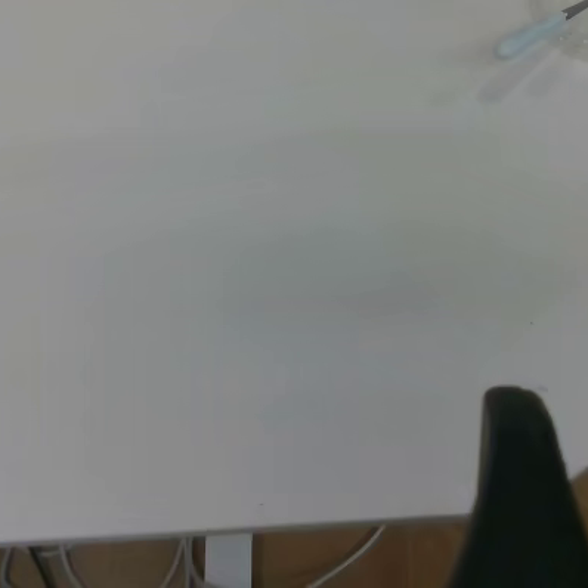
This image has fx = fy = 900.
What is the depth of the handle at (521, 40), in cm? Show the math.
Actual span ≈ 5.3 cm
Endpoints: (496, 54), (567, 17)
Span in pixels = sqrt((567 - 496)^2 + (54 - 17)^2) = 80 px
Distance = focal length * actual span / span in pixels = 900 * 5.3 / 80 = 59.6 cm
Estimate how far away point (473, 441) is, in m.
0.11
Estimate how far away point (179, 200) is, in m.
0.53
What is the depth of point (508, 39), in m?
0.58
